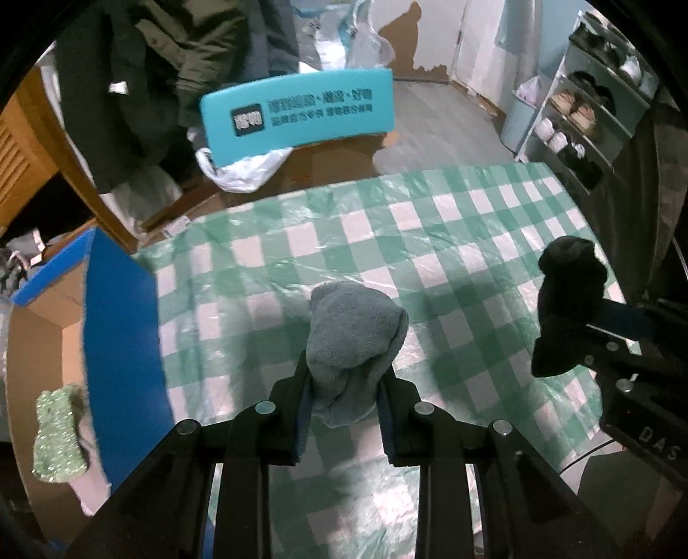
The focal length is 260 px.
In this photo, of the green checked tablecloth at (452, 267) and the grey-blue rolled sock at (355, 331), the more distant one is the green checked tablecloth.
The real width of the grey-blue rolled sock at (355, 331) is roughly 3.3 centimetres.
